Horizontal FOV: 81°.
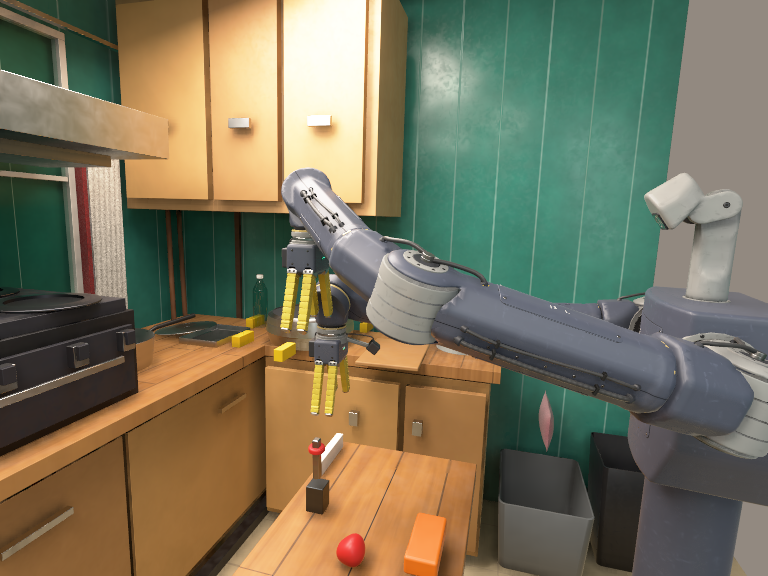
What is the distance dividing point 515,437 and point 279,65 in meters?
2.10

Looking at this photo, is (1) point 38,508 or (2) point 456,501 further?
(1) point 38,508

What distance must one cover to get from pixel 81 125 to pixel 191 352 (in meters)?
0.97

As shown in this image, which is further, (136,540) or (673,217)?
(136,540)

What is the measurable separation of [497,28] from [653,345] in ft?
6.58

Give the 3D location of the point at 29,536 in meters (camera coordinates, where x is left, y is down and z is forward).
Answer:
(0.868, 0.609, 1.096)

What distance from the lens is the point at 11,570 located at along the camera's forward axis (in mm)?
1093

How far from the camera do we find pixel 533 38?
2.05m

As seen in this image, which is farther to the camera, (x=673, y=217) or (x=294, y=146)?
(x=294, y=146)

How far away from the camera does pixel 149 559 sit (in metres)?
1.54

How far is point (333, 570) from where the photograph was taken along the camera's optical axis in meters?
0.83

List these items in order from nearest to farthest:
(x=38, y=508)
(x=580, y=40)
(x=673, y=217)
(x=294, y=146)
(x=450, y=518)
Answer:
(x=673, y=217)
(x=450, y=518)
(x=38, y=508)
(x=294, y=146)
(x=580, y=40)

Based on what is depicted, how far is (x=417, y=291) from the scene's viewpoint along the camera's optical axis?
0.51 m

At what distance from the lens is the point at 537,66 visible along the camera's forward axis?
2058 millimetres

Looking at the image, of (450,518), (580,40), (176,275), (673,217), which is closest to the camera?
(673,217)

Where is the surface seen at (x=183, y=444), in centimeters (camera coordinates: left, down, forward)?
(74.8, 58.4, 166.9)

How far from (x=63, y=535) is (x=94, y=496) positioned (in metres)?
0.11

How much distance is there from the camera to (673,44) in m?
1.91

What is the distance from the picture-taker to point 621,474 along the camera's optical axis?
188.1cm

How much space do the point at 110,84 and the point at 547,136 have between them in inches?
82.41

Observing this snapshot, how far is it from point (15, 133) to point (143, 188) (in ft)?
3.20

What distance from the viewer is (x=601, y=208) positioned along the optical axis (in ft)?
6.80

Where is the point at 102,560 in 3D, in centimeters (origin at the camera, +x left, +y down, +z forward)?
(85.0, 82.3, 135.2)
